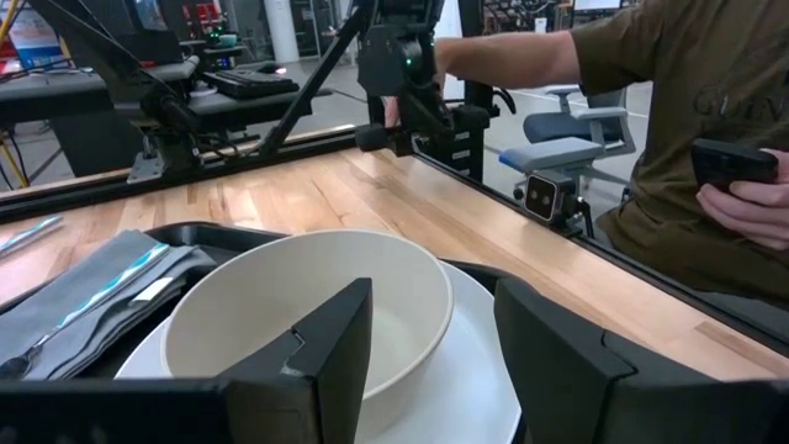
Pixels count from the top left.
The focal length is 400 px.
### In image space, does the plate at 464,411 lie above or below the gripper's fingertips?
below

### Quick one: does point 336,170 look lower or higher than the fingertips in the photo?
higher

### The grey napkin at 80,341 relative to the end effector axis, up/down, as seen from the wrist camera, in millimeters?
139 down

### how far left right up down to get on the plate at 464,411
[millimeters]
31 to the right, then 137 down

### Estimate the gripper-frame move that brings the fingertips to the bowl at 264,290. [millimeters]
116 to the left, then 99 down, then 180 forward

